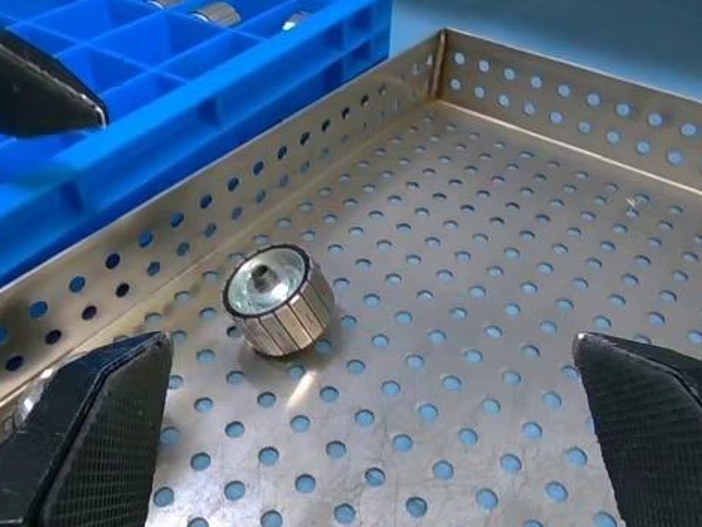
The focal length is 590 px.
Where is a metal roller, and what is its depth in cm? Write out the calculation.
Position in the image: (277, 294)
Edges: (251, 257), (309, 344)
Size in the image = √((309 - 251)² + (344 - 257)²) = 105 px
Actual size ≈ 3.8 cm
Distance = focal length · actual size / size in the image = 590 · 3.8 / 105 = 21.4 cm
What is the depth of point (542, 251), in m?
0.25
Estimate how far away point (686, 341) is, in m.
0.22
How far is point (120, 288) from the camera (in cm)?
22.9
